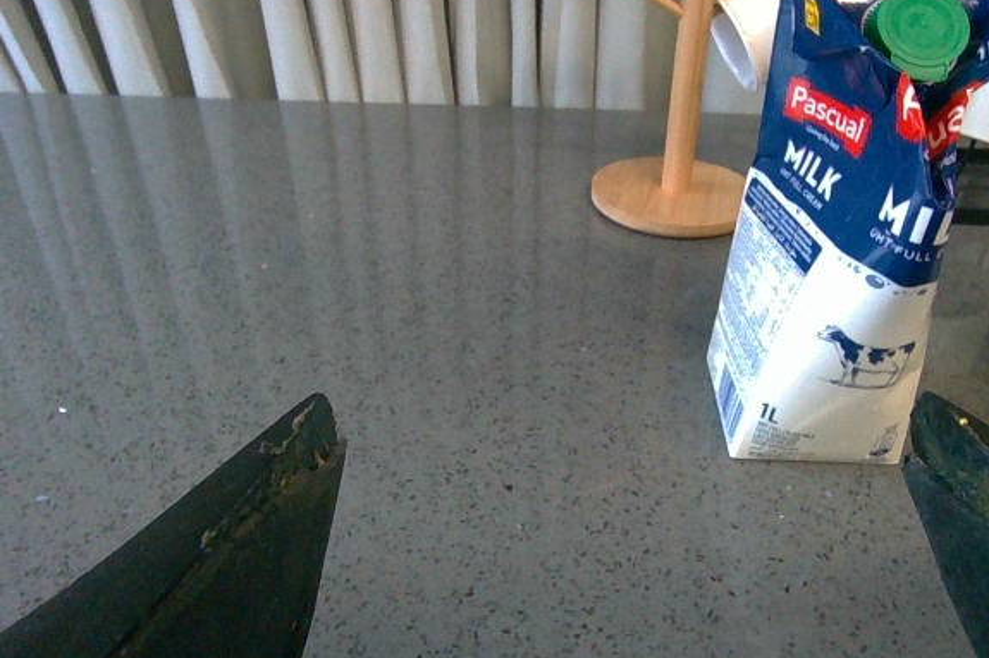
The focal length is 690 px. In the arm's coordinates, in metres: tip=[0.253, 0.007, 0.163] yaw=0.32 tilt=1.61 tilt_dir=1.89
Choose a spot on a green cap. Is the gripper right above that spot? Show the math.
Green cap: at (919, 26)
Going straight down, the gripper lands: below the picture
Offset right in the picture ≈ 0.108 m
Offset up in the picture ≈ 0.147 m
Picture right, in the arm's axes = (cos(yaw), sin(yaw)) = (cos(0.32), sin(0.32)) = (0.949, 0.315)
Picture up, in the arm's axes = (-sin(yaw), cos(yaw)) = (-0.315, 0.949)
Move = offset right * picture right + offset up * picture up = 0.108 * (0.949, 0.315) + 0.147 * (-0.315, 0.949) = (0.056, 0.174) m
Target = tip + move = (0.253, 0.007) + (0.056, 0.174) = (0.309, 0.181) m
Length of the move = sqrt(0.056^2 + 0.174^2) = 0.183 m
Lined up (within 0.02 m)? 0.183 >= 0.02, so no
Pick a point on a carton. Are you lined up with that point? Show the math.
Carton: at (816, 353)
Going straight down, the gripper lands: below the picture
Offset right in the picture ≈ 0.092 m
Offset up in the picture ≈ 0.128 m
Picture right, in the arm's axes = (cos(yaw), sin(yaw)) = (cos(0.32), sin(0.32)) = (0.949, 0.315)
Picture up, in the arm's axes = (-sin(yaw), cos(yaw)) = (-0.315, 0.949)
Move = offset right * picture right + offset up * picture up = 0.092 * (0.949, 0.315) + 0.128 * (-0.315, 0.949) = (0.047, 0.150) m
Target = tip + move = (0.253, 0.007) + (0.047, 0.150) = (0.300, 0.157) m
Length of the move = sqrt(0.047^2 + 0.150^2) = 0.157 m
Lined up (within 0.02 m)? 0.157 >= 0.02, so no
